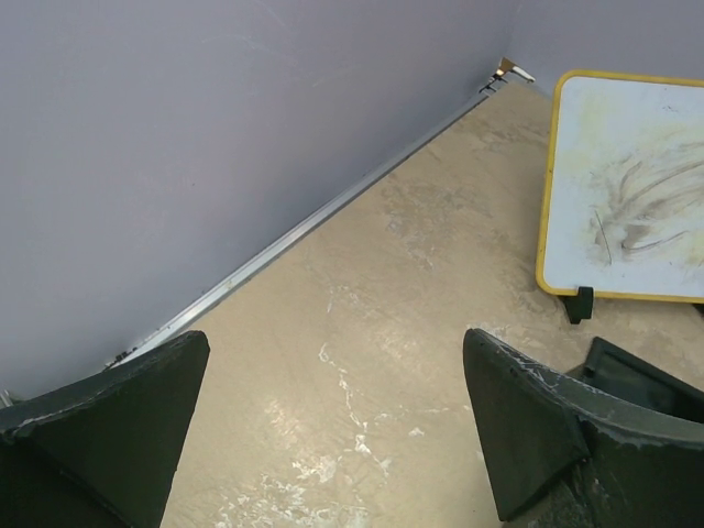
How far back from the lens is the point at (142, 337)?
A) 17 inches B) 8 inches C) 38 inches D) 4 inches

A

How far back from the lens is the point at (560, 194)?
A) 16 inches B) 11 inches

A

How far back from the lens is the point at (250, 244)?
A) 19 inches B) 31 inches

A

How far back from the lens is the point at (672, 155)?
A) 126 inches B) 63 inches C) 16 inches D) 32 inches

C

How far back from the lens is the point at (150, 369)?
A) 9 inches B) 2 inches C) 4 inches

C

